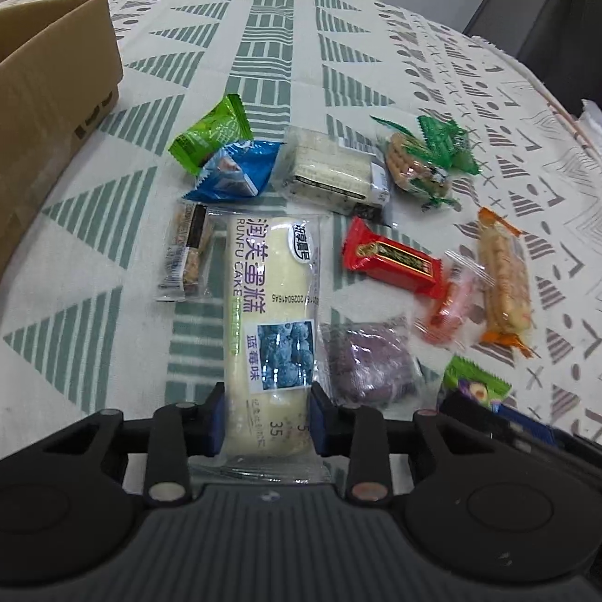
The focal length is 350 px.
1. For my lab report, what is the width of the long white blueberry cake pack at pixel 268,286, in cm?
3.6 cm or so.
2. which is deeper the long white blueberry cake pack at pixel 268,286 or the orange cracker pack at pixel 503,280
That would be the orange cracker pack.
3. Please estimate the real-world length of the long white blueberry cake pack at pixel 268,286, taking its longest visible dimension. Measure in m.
0.105 m.
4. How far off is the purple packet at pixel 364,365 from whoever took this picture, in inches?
Looks like 6.4 in.
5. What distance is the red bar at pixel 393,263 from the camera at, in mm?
It's about 184 mm away.
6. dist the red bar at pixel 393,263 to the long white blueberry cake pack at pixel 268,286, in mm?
I get 81 mm.
